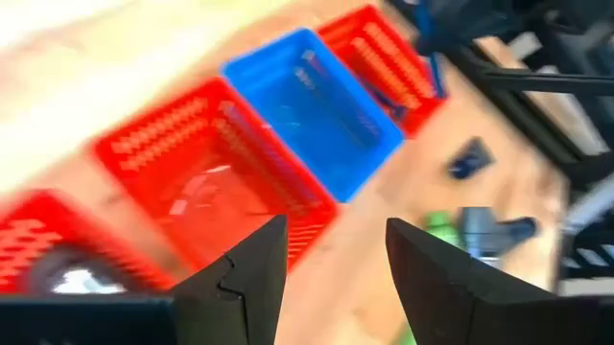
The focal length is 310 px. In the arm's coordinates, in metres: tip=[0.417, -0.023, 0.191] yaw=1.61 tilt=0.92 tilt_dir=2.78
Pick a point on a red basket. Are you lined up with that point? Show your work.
Red basket: at (207, 172)
Spot straight below the gripper: (214, 291)
Offset right in the picture ≈ -0.024 m
Offset up in the picture ≈ 0.106 m
Picture right, in the arm's axes = (cos(yaw), sin(yaw)) = (cos(1.61), sin(1.61)) = (-0.039, 0.999)
Picture up, in the arm's axes = (-sin(yaw), cos(yaw)) = (-0.999, -0.039)
Move = offset right × picture right + offset up × picture up = -0.024 × (-0.039, 0.999) + 0.106 × (-0.999, -0.039) = (-0.105, -0.028) m
Target = tip + move = (0.417, -0.023) + (-0.105, -0.028) = (0.312, -0.051) m
Distance to move = √((-0.105)² + (-0.028)²) = 0.109 m
Lined up (within 0.02 m)? 0.109 ≥ 0.02, so no
